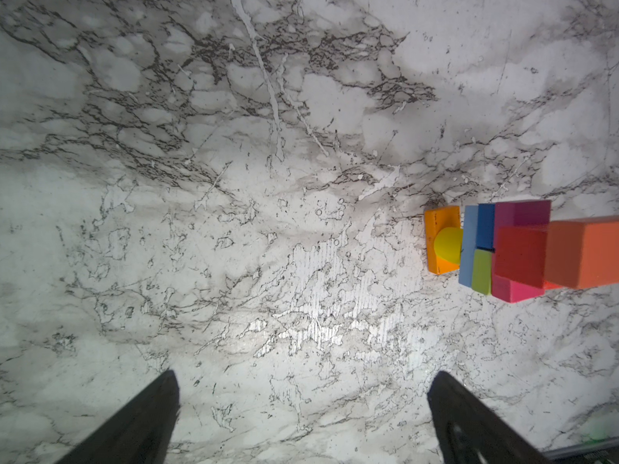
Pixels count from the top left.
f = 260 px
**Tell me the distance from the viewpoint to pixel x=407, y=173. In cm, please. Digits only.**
24.5

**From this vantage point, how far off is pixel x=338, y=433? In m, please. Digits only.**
0.262

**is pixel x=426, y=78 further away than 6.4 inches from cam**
Yep

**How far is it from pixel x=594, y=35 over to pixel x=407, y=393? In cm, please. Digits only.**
39.7

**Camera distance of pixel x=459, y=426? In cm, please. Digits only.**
7.6

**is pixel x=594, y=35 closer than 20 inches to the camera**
Yep

